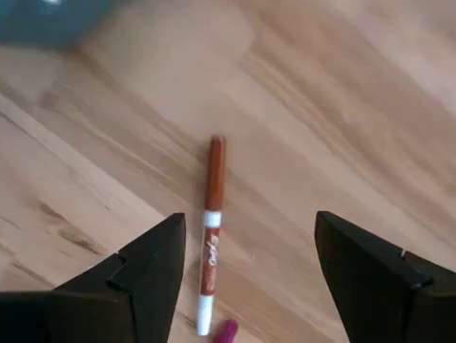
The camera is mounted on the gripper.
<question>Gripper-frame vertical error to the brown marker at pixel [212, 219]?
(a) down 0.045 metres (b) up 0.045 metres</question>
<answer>(a) down 0.045 metres</answer>
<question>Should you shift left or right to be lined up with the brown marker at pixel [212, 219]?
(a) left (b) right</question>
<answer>(a) left</answer>
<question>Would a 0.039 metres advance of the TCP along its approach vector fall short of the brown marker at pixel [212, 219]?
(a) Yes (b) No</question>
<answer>(a) Yes</answer>
